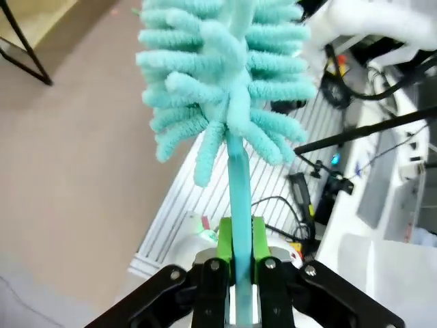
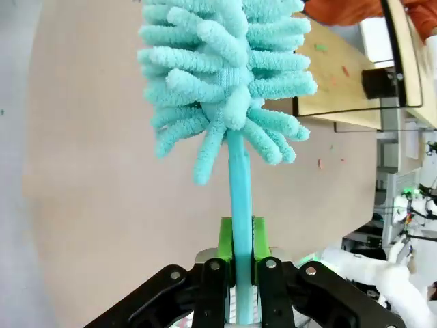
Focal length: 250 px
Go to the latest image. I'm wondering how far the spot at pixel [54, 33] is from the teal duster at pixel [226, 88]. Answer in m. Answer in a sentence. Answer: The distance of the teal duster at pixel [226, 88] from the spot at pixel [54, 33] is about 0.375 m.
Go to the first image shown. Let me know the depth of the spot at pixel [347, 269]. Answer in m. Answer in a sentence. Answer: The camera sees the spot at pixel [347, 269] at a depth of 0.572 m.
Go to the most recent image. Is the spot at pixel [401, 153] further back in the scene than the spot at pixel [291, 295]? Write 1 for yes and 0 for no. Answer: 1
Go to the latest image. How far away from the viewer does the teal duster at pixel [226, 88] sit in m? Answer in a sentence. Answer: The range from the camera to the teal duster at pixel [226, 88] is 0.113 m.
